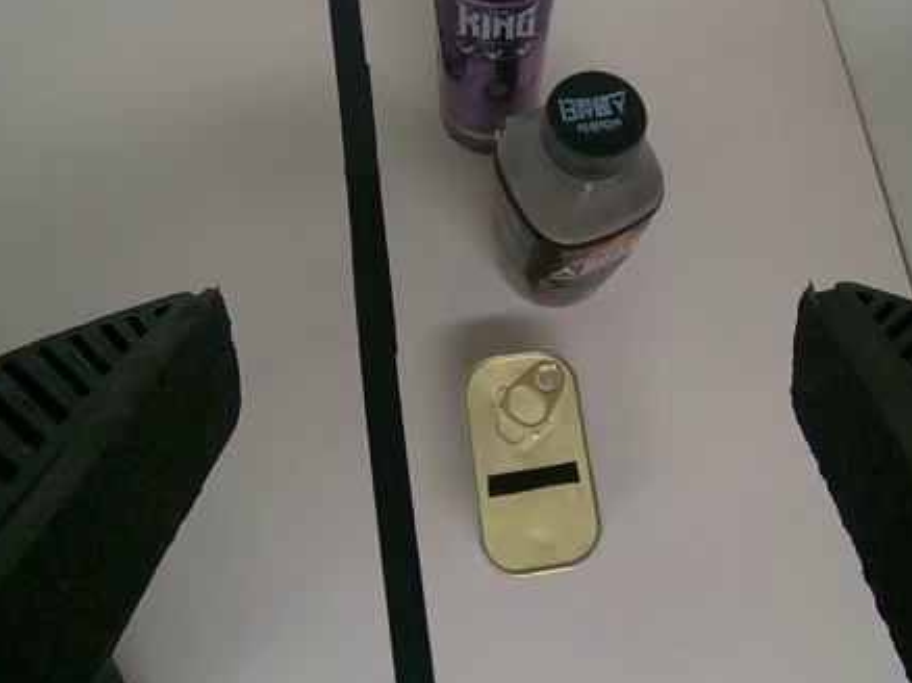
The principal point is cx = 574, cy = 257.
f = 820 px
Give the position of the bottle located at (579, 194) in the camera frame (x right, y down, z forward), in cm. [0.2, -2.5, 33.1]
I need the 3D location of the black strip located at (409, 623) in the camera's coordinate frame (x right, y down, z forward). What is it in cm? [-8.0, 17.8, 39.5]
